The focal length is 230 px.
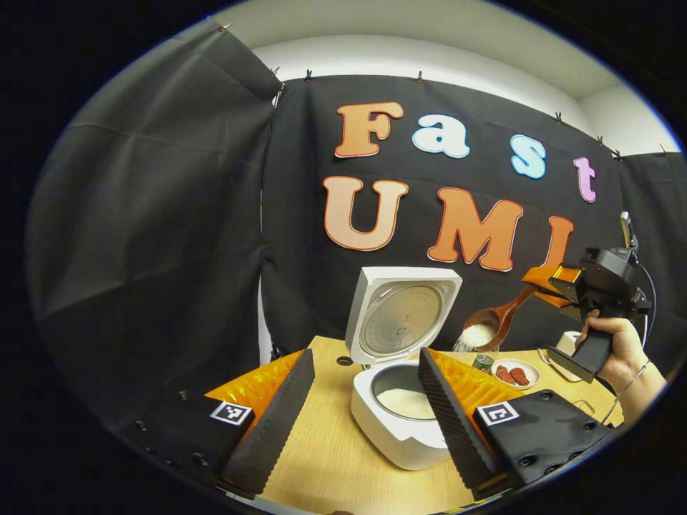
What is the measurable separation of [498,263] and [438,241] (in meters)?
0.267

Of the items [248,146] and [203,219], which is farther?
[248,146]

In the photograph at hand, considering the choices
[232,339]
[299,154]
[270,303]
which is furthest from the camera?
[270,303]

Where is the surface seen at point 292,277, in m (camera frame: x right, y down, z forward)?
(-0.220, 0.095, 0.960)

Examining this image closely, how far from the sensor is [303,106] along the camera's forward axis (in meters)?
0.815

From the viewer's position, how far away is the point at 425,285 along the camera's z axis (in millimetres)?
401

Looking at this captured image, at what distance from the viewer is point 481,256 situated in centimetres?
74.2

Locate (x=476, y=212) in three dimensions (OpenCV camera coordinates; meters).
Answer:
(0.482, -0.193, 0.724)

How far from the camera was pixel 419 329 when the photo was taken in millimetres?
451

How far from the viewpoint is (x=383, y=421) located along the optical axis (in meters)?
0.276

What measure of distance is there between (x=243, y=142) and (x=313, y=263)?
0.638 m

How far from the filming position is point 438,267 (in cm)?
79.1

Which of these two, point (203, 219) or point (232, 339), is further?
point (232, 339)

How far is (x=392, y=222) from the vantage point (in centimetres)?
81.4

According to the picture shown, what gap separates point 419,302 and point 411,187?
0.542m

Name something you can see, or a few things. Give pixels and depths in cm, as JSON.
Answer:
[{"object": "open rice cooker", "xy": [401, 422], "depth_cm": 27.2}]

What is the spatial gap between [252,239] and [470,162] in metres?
0.927

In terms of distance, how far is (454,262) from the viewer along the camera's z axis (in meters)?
0.772
